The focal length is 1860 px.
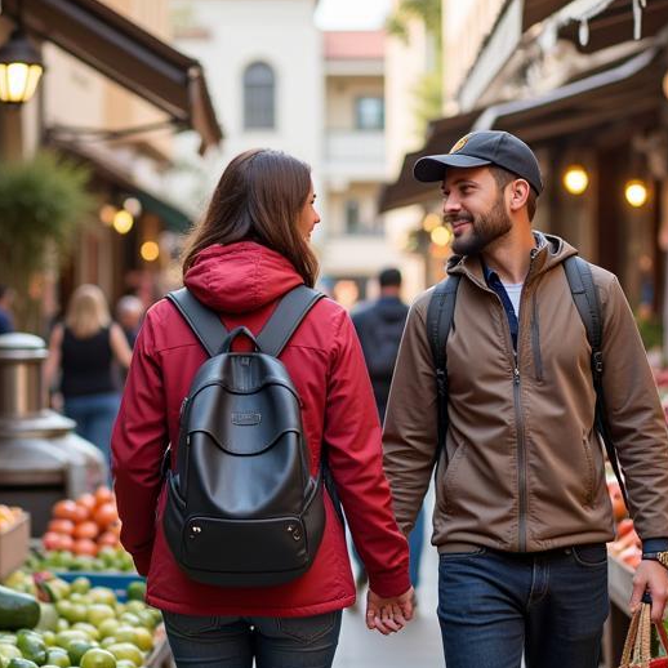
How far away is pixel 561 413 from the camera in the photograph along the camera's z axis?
5.01 metres

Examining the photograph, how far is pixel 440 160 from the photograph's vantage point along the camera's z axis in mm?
5086

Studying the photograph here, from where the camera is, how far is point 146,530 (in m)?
4.99

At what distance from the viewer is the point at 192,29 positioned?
61.3 m

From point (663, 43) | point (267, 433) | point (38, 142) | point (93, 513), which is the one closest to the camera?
point (267, 433)

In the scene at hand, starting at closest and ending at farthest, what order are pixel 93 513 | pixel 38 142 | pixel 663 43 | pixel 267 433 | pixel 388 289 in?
pixel 267 433, pixel 93 513, pixel 388 289, pixel 663 43, pixel 38 142

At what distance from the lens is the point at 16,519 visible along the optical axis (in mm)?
9743

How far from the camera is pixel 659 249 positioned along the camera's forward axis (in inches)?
707

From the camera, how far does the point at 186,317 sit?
4.89 m

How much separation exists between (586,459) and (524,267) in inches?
22.1

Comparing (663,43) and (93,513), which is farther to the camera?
(663,43)

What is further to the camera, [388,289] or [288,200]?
[388,289]

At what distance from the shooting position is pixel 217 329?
487 centimetres

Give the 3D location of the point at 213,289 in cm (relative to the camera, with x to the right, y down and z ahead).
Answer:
(-31, -11, 483)

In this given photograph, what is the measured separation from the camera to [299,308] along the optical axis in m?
4.86

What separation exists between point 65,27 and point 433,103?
30875 millimetres

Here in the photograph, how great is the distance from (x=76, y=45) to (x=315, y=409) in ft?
29.1

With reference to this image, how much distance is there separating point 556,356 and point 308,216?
2.54ft

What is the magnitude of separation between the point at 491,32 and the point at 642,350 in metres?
11.3

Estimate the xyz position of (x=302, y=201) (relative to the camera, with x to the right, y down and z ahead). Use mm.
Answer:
(-85, -356, 5027)

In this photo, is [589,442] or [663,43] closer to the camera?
[589,442]

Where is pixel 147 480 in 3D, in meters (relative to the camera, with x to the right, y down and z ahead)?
(-0.49, 0.38, 4.89)

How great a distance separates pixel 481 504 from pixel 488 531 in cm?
8
